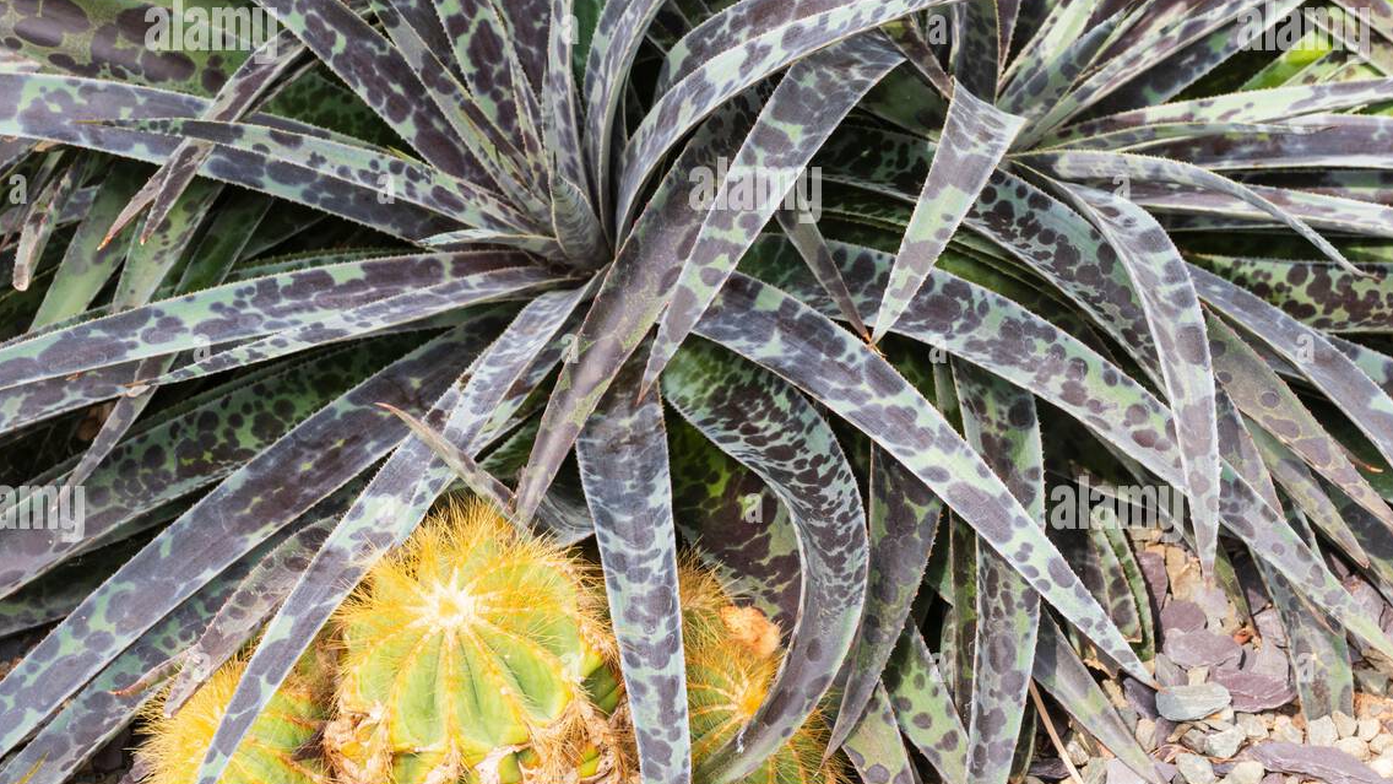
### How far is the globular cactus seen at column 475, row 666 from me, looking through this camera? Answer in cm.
approx. 94.7cm

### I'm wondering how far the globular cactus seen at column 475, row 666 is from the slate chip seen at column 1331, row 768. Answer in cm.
approx. 43.8cm

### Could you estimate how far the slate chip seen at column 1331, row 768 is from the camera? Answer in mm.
approx. 1111mm

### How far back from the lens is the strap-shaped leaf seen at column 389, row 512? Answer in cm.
approx. 97.2cm

